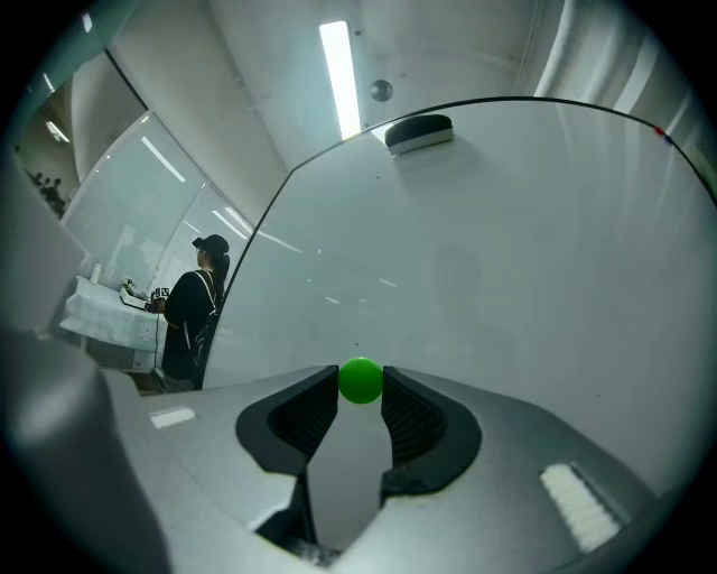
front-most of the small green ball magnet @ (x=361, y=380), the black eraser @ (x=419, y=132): the small green ball magnet
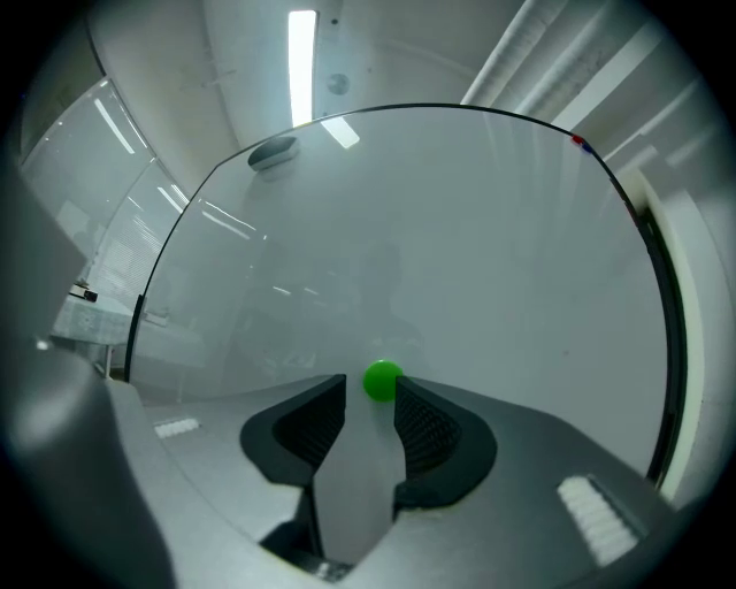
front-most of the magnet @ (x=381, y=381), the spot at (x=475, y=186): the magnet @ (x=381, y=381)
